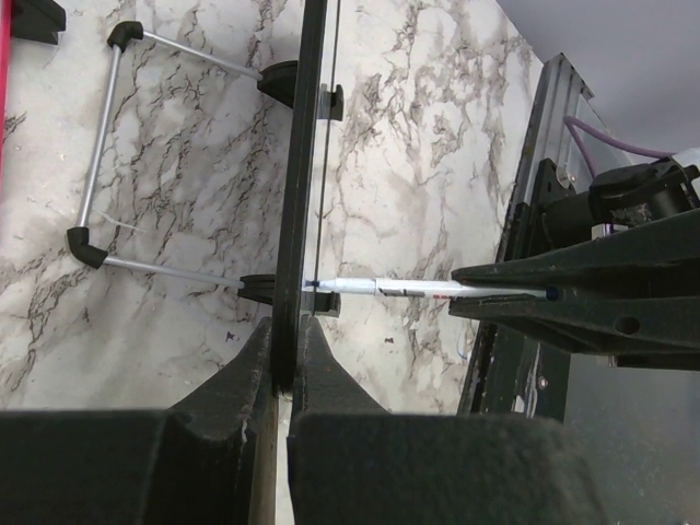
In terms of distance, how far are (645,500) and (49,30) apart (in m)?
0.73

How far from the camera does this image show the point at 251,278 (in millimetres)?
300

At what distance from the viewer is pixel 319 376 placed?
0.309 feet

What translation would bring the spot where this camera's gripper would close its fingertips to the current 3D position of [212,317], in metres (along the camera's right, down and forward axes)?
(-0.066, 0.013, 0.139)

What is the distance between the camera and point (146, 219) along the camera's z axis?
0.27 m

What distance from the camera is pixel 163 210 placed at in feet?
0.92

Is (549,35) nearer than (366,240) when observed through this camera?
No

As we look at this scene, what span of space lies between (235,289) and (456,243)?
23.9cm

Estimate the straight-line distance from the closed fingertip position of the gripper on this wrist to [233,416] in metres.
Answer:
0.08

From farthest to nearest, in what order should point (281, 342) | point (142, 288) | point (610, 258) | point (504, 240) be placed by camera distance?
point (504, 240) > point (142, 288) > point (610, 258) > point (281, 342)

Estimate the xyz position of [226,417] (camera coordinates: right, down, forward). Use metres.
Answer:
(-0.019, 0.024, 0.071)

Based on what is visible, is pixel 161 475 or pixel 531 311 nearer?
pixel 161 475

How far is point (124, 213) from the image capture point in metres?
0.27

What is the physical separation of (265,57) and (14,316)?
254mm

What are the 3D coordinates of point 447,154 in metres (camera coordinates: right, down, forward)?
(0.097, -0.108, 0.486)

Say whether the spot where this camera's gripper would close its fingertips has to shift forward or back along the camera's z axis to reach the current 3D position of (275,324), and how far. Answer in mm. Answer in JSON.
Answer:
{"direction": "back", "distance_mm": 32}

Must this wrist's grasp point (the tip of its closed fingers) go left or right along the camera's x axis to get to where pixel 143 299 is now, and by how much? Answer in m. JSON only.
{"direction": "left", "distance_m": 0.099}

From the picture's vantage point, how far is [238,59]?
1.134 feet

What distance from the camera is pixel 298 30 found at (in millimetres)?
393

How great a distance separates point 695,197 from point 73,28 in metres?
0.51

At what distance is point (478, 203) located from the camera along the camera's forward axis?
50.1cm

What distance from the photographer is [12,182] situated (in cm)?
23.1

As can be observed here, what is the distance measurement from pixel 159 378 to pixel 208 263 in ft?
0.25

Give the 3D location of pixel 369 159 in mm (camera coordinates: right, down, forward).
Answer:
(16, -89, 410)

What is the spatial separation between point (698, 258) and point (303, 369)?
0.19m

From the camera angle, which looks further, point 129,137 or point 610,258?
point 129,137

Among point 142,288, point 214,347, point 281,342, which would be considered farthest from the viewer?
point 214,347
